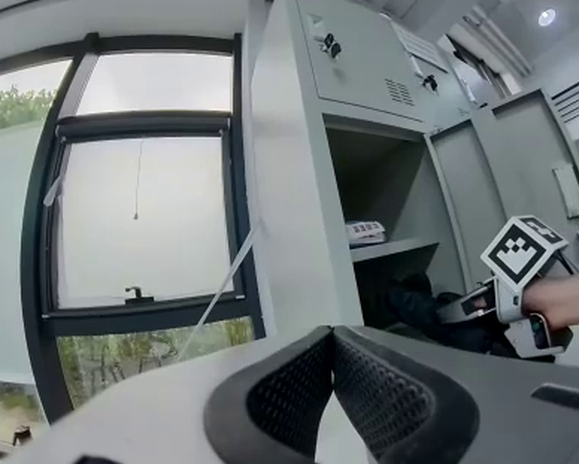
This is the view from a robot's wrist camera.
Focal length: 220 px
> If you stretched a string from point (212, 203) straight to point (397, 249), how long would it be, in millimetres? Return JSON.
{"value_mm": 788}
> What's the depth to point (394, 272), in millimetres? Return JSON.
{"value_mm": 542}
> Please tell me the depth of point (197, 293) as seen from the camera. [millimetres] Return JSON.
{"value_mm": 865}
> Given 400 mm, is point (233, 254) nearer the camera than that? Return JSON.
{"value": false}
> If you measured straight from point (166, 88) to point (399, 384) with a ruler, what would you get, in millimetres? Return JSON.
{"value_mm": 1412}
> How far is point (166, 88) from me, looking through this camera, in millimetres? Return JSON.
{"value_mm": 1004}
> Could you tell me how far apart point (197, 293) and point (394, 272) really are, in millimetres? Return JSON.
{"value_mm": 723}
